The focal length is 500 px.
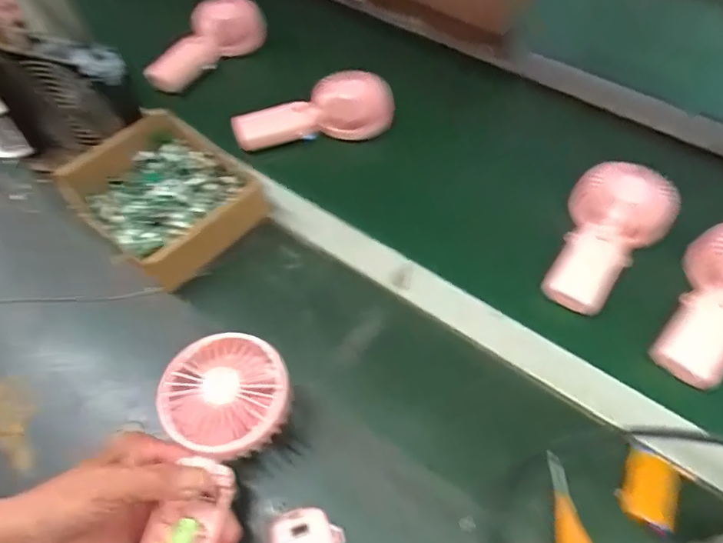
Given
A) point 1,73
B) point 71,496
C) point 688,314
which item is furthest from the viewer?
point 1,73

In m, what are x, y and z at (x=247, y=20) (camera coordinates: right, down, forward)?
(-0.162, -0.357, 0.712)

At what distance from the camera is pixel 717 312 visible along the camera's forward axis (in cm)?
44.9

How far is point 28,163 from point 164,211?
19.0 cm

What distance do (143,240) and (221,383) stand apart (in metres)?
0.185

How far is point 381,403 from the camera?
1.373 feet

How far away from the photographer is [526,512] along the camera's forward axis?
15.04 inches

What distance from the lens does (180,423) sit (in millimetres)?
348

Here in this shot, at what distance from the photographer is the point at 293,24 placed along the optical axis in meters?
0.683

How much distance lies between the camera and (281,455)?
39.7 cm

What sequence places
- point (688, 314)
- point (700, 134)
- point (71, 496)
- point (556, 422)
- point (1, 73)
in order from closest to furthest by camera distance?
point (71, 496)
point (556, 422)
point (688, 314)
point (1, 73)
point (700, 134)

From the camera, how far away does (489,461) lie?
396mm

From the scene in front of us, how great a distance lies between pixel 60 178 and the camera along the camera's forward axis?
1.684 ft

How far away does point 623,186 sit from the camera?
1.655ft

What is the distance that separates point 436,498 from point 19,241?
0.476m

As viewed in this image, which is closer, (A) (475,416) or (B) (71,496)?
(B) (71,496)

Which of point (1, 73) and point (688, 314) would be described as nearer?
point (688, 314)

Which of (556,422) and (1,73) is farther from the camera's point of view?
(1,73)

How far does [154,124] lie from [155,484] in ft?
1.266

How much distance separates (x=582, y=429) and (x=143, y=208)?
1.502 feet

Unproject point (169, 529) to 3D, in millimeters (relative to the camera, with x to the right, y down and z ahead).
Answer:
(-127, 170, 329)

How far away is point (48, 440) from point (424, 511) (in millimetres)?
319

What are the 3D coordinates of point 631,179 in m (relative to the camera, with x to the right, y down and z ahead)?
(0.270, -0.092, 0.500)
